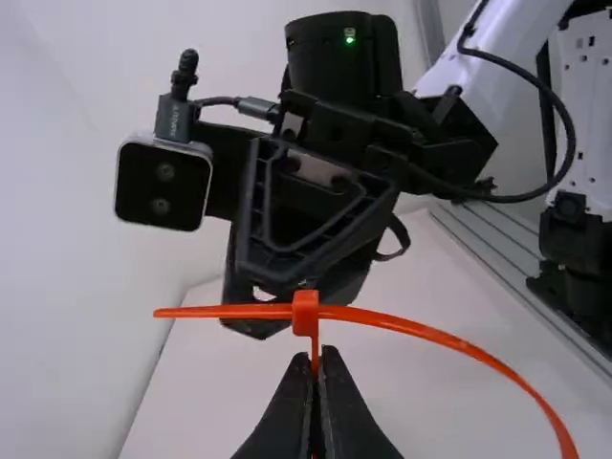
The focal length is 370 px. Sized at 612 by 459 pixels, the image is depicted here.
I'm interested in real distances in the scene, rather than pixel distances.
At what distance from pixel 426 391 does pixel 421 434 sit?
0.063 meters

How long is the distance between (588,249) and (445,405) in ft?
0.813

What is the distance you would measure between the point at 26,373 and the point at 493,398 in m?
0.605

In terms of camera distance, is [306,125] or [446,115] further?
[446,115]

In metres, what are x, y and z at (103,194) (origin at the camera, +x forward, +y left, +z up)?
(0.825, 0.468, 0.086)

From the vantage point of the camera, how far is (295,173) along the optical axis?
0.533 ft

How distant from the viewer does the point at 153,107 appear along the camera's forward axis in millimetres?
857

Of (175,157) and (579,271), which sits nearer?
(175,157)

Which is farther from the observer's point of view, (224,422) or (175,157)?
(224,422)

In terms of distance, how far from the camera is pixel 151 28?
79.7 cm

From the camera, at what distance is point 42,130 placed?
0.703m

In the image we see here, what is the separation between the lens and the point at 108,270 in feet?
2.446

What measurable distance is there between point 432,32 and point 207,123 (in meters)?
0.796

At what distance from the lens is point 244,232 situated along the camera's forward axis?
4.80 inches

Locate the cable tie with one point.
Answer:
(307, 311)

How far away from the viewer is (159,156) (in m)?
0.172

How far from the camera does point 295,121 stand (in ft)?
0.585

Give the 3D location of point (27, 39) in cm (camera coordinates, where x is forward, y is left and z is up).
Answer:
(76.2, 59.0, 39.8)
